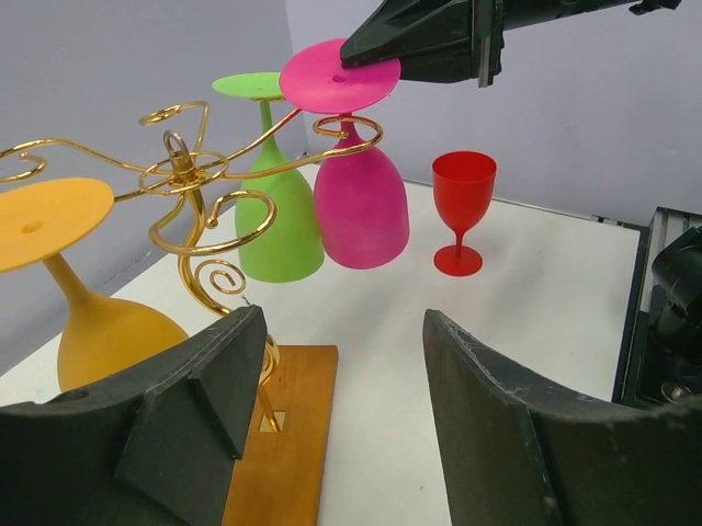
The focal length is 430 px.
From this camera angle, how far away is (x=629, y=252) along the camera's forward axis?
649mm

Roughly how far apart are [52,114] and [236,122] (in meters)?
0.332

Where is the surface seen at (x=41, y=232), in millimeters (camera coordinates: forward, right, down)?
(181, -134, -15)

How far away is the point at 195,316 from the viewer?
62.3 cm

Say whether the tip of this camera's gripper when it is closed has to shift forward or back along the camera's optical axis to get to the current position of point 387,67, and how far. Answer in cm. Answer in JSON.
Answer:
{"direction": "forward", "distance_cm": 10.8}

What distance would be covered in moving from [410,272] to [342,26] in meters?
0.511

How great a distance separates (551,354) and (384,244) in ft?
0.989

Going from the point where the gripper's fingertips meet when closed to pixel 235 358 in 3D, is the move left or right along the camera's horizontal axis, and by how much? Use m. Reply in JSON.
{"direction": "left", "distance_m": 0.028}

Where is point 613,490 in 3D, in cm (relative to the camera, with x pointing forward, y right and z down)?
(4.3, 2.6, 2.3)

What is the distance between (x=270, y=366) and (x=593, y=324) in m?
0.418

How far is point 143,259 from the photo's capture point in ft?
2.432

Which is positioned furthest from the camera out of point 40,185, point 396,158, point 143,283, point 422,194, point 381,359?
point 396,158

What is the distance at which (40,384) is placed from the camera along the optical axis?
0.554 m

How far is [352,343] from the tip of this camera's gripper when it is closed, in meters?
0.420

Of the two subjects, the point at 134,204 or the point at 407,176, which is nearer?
the point at 134,204

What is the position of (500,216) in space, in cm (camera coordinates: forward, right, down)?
(74.3, 25.1, -8.8)

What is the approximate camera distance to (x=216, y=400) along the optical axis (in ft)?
0.328

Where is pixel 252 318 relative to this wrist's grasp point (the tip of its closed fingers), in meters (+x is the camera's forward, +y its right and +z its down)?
(-0.018, -0.027, 0.000)

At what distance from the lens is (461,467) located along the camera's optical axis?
0.301 feet

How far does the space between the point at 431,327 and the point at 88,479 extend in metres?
0.094

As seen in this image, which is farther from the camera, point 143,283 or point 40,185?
point 143,283

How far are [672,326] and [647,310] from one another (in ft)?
0.255

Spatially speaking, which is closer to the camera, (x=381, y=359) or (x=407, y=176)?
(x=381, y=359)

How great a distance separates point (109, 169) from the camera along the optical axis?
647mm

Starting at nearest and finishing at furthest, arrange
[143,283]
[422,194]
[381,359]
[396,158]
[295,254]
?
[295,254]
[381,359]
[143,283]
[422,194]
[396,158]

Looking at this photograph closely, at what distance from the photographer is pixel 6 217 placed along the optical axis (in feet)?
0.637

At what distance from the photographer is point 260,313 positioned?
0.467ft
